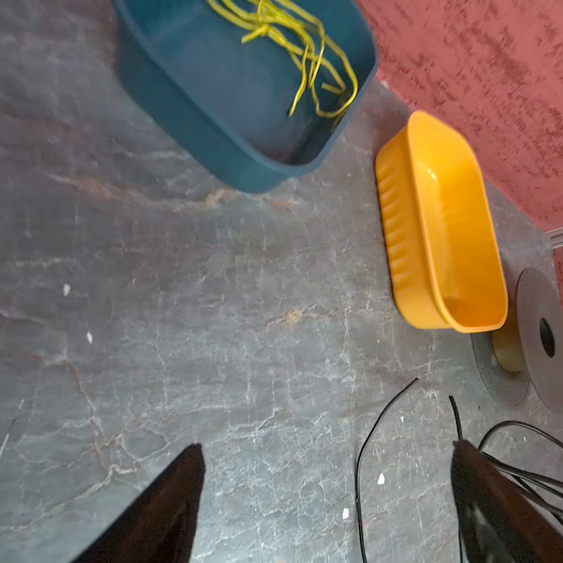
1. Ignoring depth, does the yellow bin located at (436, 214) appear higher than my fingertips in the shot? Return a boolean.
True.
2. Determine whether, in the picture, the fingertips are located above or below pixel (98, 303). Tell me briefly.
In the picture, the fingertips are below pixel (98, 303).
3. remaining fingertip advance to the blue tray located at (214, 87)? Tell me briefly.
About 253 millimeters.
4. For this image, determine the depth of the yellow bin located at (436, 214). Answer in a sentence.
The camera is 470 millimeters from the yellow bin located at (436, 214).
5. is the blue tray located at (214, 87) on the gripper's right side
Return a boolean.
false
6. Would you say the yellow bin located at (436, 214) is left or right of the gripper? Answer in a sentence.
The answer is right.
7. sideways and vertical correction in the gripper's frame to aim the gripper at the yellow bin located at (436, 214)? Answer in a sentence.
The sideways and vertical offset from the gripper's axis to the yellow bin located at (436, 214) is 166 millimeters right and 42 millimeters down.
